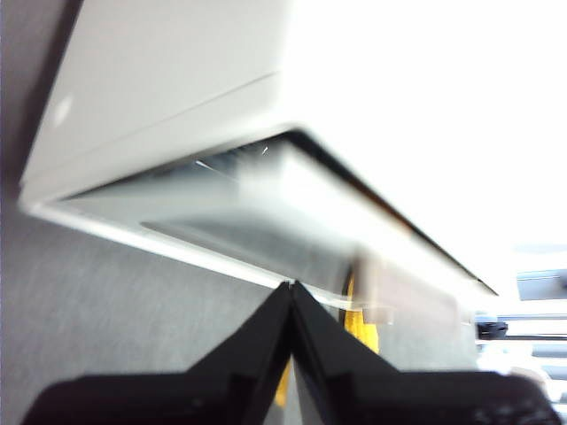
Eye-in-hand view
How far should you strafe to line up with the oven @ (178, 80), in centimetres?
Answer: Left by 4.2 cm
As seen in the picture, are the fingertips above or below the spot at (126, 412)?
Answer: Above
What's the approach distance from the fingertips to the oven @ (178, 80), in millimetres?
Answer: Around 49 mm
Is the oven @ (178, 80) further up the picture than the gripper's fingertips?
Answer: Yes
